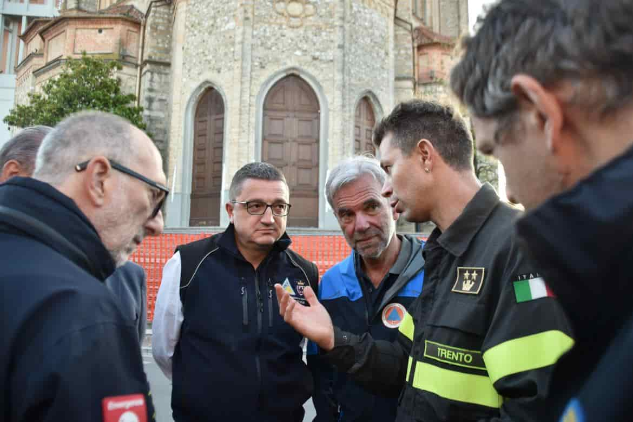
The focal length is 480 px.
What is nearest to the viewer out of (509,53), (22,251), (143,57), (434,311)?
(509,53)

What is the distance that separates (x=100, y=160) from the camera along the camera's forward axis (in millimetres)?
1501

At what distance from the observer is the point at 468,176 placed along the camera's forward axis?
210 centimetres

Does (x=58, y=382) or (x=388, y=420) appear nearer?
(x=58, y=382)

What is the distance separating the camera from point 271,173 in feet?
10.3

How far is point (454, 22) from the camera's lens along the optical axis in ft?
83.8

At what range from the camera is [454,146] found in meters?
2.12

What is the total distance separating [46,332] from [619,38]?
1.30m

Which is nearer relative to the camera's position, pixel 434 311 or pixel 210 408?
pixel 434 311

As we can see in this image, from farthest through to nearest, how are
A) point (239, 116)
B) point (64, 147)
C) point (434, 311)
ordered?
point (239, 116) → point (434, 311) → point (64, 147)

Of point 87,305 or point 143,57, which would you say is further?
point 143,57

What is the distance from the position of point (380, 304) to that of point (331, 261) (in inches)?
330

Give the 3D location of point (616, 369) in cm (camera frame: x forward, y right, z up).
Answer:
(69, 43, -23)

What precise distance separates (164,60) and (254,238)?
713 inches

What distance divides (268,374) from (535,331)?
1.57 metres

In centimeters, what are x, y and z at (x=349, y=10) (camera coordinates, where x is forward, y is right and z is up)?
(1630, 114, 686)

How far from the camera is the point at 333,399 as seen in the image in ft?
8.75

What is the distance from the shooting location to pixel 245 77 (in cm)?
1578

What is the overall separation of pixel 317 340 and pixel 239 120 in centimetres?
1425

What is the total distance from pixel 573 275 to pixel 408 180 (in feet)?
4.38

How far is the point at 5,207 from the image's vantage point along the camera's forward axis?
1.26 meters

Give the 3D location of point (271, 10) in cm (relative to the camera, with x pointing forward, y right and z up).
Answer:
(1605, -152, 675)

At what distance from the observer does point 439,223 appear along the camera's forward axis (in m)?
2.08
